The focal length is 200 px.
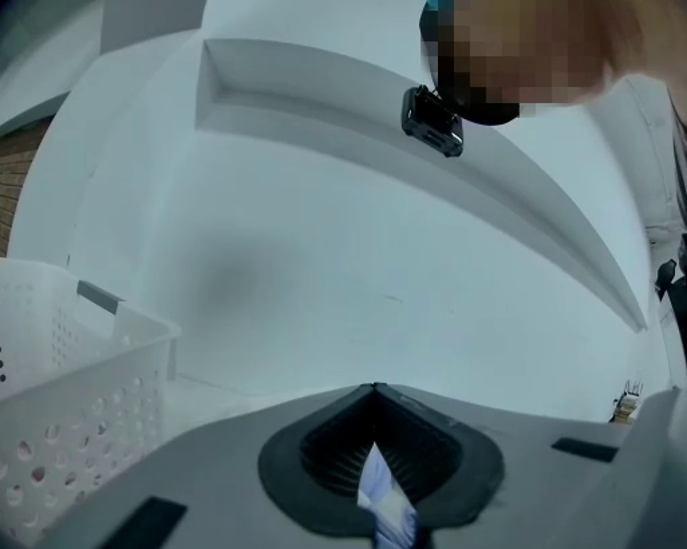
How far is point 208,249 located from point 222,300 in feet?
0.365

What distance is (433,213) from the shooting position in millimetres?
475

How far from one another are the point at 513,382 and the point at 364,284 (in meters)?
0.651

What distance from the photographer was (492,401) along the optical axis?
0.483m

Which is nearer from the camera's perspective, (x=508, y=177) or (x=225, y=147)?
(x=225, y=147)

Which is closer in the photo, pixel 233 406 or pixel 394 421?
pixel 394 421

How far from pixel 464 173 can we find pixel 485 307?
401mm

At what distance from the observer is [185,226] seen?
1.265 feet

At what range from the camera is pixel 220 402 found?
14.71 inches

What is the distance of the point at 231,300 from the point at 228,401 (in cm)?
22.7

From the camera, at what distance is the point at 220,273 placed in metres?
0.394

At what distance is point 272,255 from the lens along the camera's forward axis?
0.413 meters

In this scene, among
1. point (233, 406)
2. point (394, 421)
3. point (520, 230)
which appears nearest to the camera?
point (394, 421)

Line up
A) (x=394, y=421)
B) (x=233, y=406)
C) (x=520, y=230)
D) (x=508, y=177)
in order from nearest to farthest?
(x=394, y=421), (x=233, y=406), (x=508, y=177), (x=520, y=230)

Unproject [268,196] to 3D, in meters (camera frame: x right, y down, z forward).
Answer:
(-0.163, -0.169, 0.417)

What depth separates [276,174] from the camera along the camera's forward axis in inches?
16.58

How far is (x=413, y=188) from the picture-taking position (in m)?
0.470

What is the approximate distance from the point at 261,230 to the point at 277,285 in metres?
0.120

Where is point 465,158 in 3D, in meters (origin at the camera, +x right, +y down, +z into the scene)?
(0.340, -0.342, 0.477)

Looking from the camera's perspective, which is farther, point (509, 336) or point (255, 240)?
point (509, 336)

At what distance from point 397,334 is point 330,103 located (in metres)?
0.600

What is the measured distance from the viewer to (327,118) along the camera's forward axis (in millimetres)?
442

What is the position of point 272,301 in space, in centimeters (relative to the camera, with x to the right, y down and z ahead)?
(-14.7, 5.5, 40.8)
